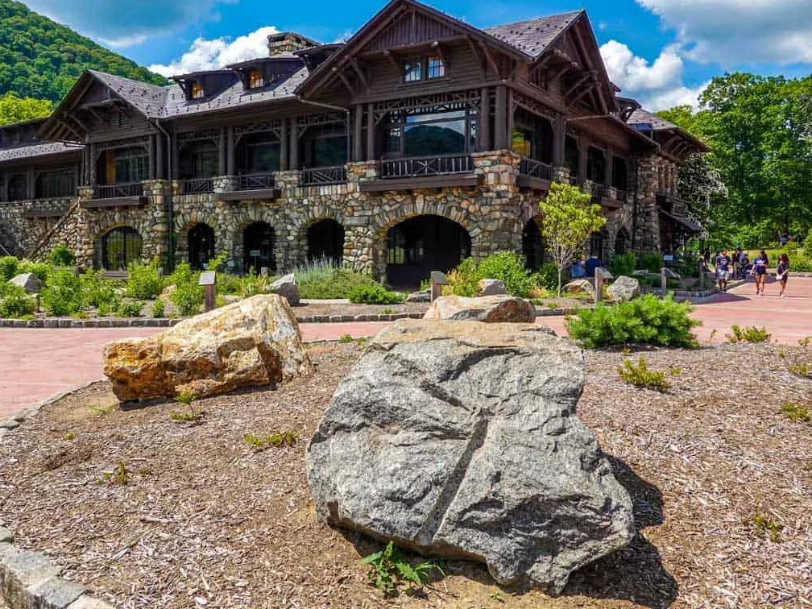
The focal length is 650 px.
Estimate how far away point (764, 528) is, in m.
3.730
